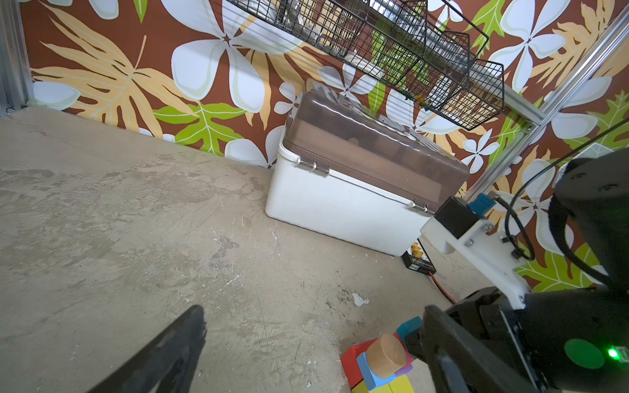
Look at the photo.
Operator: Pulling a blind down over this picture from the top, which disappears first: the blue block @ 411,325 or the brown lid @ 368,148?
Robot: the brown lid
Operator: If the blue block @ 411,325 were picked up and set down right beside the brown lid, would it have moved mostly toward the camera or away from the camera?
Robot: away from the camera
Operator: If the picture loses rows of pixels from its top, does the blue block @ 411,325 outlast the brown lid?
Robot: yes
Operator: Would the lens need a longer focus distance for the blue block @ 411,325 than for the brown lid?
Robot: no
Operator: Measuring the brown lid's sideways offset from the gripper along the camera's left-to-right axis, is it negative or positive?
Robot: positive
